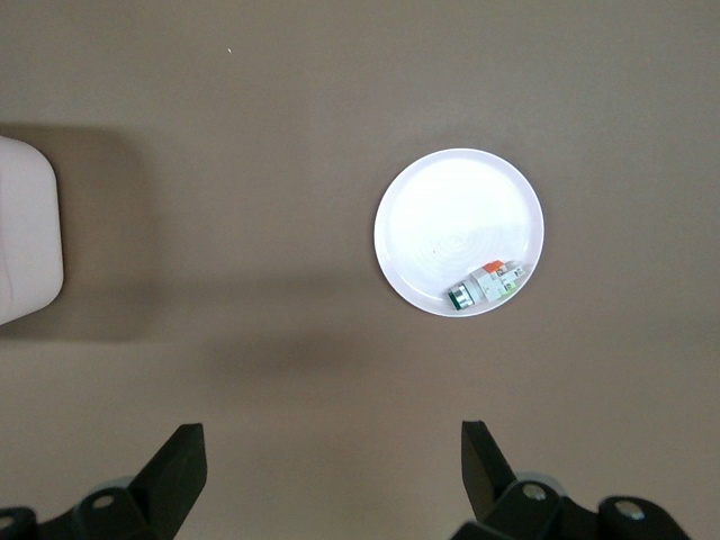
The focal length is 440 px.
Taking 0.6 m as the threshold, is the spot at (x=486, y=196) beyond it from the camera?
no
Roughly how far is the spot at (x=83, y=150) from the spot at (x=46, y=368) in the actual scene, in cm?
27.8 cm
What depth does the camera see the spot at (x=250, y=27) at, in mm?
472 mm
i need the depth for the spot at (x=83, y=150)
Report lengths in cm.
50.1 cm
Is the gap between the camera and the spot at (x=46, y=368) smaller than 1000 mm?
yes
